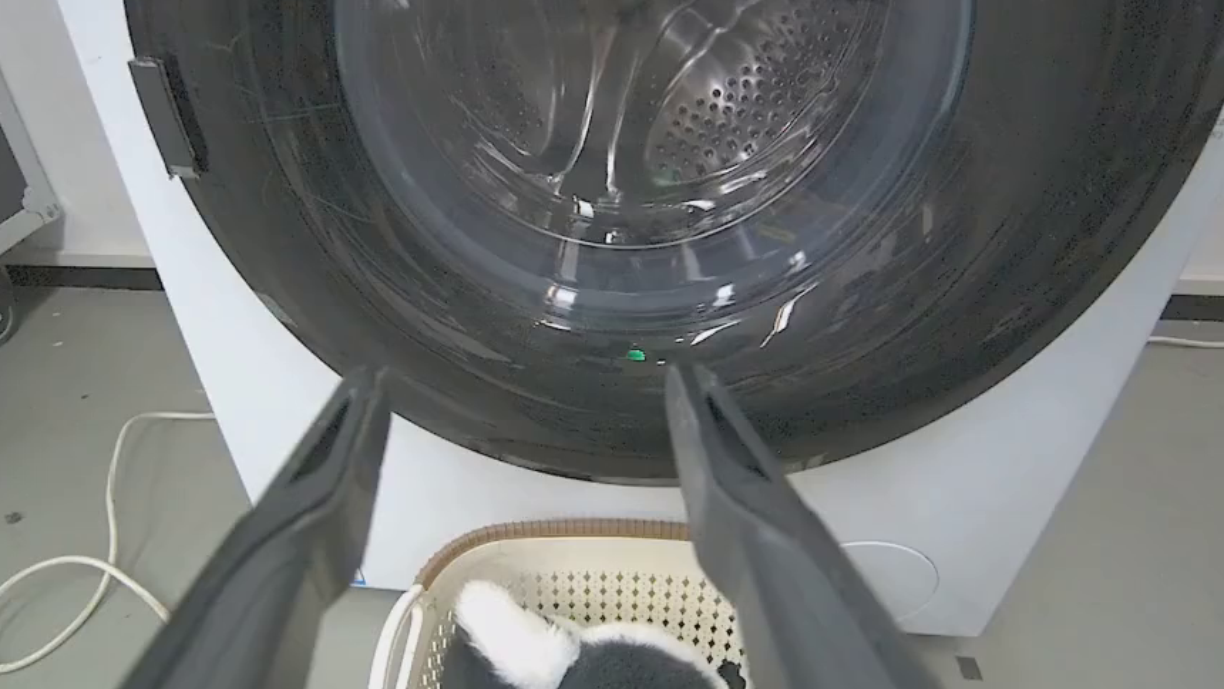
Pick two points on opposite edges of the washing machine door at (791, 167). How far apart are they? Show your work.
Physical size: about 46.7 cm
Opposite edges: (184, 167), (1190, 167)
Apparent size = 1190 - 184 = 1006 px
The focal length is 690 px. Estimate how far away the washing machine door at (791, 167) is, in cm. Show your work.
Distance from the camera = focal length * physical size / apparent size = 690 * 46.7 / 1006 = 32.0 cm
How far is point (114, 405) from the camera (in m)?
0.917
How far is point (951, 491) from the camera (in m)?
0.461
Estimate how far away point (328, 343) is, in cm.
41.4
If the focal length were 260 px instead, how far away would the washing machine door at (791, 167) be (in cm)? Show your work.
Distance from the camera = focal length * physical size / apparent size = 260 * 46.7 / 1006 = 12.1 cm
